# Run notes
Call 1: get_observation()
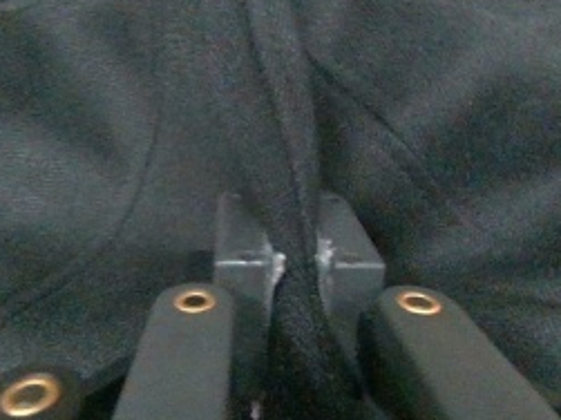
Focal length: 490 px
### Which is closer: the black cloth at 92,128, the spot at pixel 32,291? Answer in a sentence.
The spot at pixel 32,291 is closer.

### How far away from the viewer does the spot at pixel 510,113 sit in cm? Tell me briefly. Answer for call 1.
Maybe 16.2 cm.

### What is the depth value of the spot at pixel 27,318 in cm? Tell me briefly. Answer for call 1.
Looks like 10.8 cm.

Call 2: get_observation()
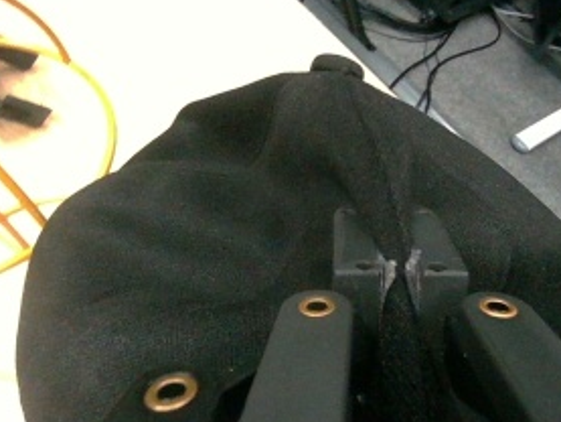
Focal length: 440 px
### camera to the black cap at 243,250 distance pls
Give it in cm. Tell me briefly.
14.7 cm, roughly.

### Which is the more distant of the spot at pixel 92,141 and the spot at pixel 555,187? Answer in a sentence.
That would be the spot at pixel 555,187.

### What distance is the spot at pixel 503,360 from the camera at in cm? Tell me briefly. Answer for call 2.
Estimated at 5.7 cm.

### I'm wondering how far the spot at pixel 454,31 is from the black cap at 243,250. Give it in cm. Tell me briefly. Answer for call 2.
~181.6 cm

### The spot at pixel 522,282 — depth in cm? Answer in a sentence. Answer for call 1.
That's 13.2 cm.

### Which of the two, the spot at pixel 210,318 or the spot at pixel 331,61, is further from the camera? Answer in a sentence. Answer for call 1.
The spot at pixel 331,61 is further.

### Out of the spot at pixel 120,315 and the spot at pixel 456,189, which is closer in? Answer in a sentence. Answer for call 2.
The spot at pixel 120,315 is the nearer one.

